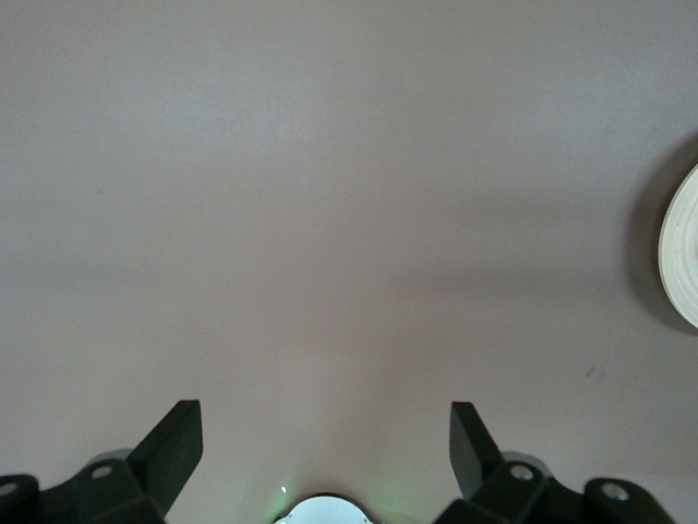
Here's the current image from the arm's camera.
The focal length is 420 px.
How far into the scene is point <381, 66>, counting from the camera? -> 525 mm, roughly.
Estimate the distance between the camera and point <249, 335>. -> It's 631 mm away.
Checking: how far is point <173, 481> from my camera right now? -> 128 mm, roughly.
Please report the distance between the lens and point <593, 108>. -> 527 mm, roughly.
Can you tell how far point <316, 265> is from the camera? -> The camera is 597 mm from point <316, 265>.
I want to know how far point <582, 361> is from the camera. -> About 615 mm.
Checking: how far is point <249, 335> from point <593, 108>? -> That's roughly 558 mm.
